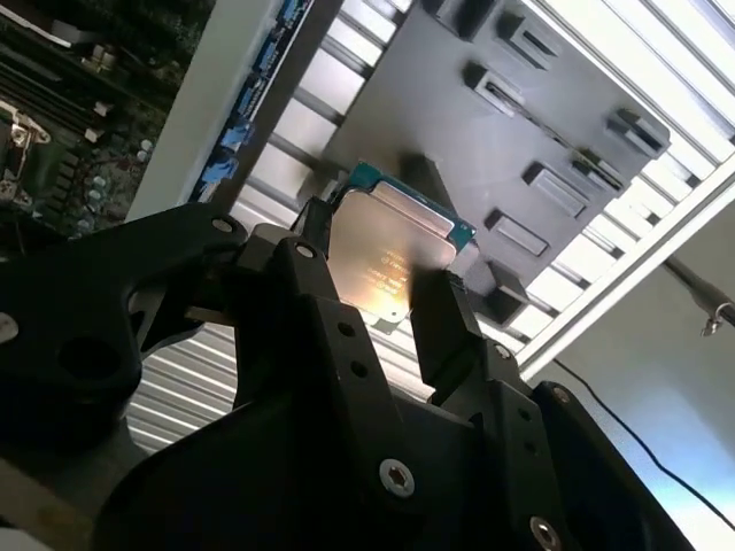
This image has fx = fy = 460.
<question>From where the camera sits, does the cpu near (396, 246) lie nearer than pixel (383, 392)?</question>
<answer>no</answer>
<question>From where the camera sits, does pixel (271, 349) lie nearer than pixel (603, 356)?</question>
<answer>yes</answer>
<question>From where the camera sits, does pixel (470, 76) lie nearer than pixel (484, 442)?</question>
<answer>no</answer>
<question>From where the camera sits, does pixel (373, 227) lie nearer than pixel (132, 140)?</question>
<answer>yes</answer>
